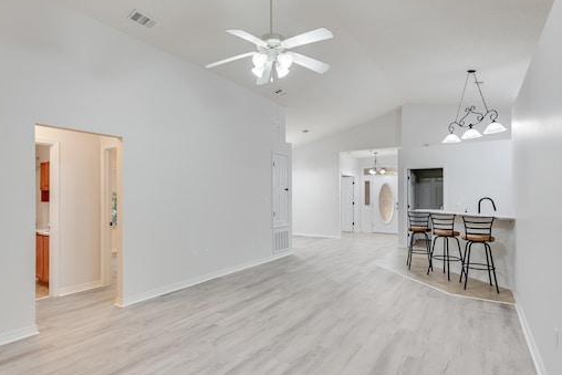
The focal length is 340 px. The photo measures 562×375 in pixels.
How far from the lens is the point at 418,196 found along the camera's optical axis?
9070 millimetres

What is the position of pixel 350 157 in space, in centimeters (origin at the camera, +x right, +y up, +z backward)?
(230, 101, -1181)

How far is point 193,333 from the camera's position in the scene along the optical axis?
331cm

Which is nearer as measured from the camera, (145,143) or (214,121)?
(145,143)

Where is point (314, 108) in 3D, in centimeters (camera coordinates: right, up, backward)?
(73, 176, -779)

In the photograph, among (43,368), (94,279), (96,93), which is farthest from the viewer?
(94,279)

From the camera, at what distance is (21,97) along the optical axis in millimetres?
3120

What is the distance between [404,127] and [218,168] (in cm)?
547

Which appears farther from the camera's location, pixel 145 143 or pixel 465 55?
pixel 465 55

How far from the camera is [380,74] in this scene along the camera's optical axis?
21.4ft

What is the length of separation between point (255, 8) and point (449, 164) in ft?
20.1

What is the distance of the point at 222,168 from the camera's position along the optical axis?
580 cm

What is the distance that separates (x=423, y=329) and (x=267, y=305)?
1.73 metres

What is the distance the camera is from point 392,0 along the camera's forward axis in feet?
12.7

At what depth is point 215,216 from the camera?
5602mm

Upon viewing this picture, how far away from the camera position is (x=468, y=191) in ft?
26.1

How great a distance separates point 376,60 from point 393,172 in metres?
6.87

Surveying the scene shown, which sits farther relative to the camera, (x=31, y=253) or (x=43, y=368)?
(x=31, y=253)

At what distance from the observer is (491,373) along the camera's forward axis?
9.04 feet

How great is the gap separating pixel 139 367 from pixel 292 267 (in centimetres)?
410

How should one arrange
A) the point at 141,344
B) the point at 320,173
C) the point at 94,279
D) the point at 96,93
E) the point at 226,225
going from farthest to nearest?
the point at 320,173
the point at 226,225
the point at 94,279
the point at 96,93
the point at 141,344

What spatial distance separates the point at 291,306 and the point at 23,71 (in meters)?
3.85

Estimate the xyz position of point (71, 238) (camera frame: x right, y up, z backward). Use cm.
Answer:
(-300, -73, -463)
